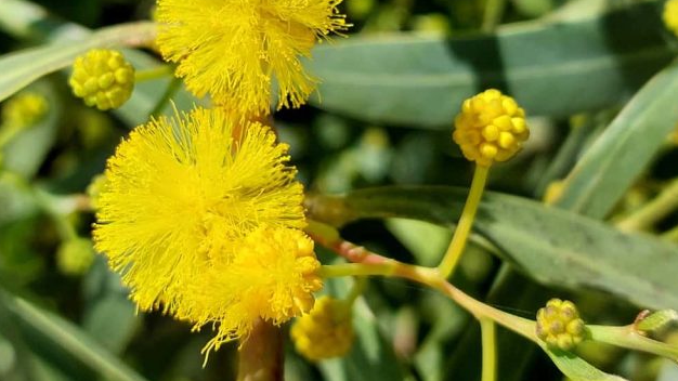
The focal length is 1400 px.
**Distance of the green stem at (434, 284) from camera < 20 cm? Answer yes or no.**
Yes.

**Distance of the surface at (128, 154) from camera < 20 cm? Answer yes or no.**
Yes.

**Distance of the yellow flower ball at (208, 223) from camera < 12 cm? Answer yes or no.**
Yes.

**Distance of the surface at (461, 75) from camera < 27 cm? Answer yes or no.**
Yes.

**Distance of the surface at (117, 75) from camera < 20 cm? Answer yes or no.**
Yes.

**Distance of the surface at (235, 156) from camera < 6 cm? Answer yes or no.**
No.

